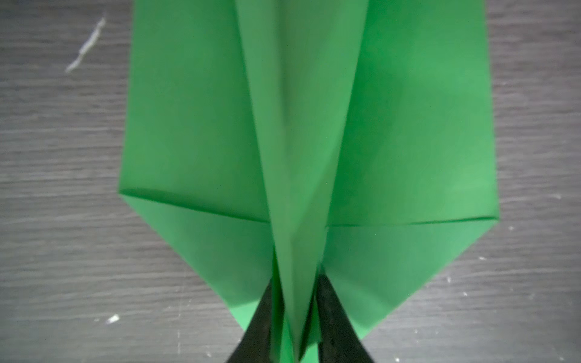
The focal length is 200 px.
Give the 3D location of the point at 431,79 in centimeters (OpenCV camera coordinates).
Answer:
(4.8, -3.1, 7.2)

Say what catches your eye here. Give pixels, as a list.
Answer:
- paper plane (298,141)

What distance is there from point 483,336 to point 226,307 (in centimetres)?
13.4

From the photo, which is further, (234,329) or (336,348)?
(234,329)

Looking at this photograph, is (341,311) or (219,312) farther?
(219,312)

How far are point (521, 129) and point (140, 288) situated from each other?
0.577ft

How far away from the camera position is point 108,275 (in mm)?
95

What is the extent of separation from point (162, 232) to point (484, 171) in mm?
137

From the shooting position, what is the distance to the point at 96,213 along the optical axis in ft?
0.284

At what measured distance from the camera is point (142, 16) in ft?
0.222

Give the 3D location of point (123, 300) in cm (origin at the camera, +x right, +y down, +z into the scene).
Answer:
(-8.5, 5.8, 9.9)

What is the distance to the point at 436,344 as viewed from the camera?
4.24 inches

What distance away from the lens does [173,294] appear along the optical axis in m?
0.098

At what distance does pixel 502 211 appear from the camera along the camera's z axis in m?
0.087

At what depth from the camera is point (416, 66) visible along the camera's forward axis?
0.232ft

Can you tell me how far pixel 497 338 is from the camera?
0.107 metres

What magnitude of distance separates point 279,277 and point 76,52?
106 millimetres

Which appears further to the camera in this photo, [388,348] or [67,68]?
[388,348]
